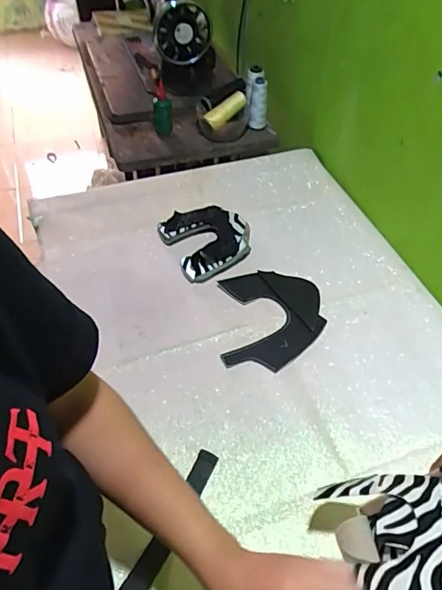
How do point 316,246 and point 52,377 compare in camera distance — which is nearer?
point 52,377

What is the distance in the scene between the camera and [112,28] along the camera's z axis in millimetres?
1403

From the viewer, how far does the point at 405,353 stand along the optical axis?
699mm

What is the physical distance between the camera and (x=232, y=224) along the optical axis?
2.764ft

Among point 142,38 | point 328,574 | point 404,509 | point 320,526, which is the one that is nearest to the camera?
point 328,574

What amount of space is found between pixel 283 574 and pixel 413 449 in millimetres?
300

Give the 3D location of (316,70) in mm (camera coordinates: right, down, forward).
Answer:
(214, -504, 1050)

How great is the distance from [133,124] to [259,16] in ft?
1.317

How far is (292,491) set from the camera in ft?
1.835

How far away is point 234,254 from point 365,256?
0.238 metres

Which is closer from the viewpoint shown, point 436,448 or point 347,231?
point 436,448

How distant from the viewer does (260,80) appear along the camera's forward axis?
102.6 cm

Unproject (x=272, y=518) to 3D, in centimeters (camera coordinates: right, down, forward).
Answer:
(6.0, 25.9, 54.3)

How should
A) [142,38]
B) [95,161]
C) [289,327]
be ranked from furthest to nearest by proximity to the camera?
[95,161] → [142,38] → [289,327]

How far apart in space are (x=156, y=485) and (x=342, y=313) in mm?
448

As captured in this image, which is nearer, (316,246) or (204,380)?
(204,380)

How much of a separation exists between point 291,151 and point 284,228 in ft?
0.825

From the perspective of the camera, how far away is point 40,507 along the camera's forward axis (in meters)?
0.237

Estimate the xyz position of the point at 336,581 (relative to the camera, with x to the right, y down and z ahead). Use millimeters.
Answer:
(88, 220, 359)

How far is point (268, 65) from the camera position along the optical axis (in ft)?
3.922

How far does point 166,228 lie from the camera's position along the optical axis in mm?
840

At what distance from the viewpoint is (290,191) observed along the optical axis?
0.952 meters

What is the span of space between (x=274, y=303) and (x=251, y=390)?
6.58 inches
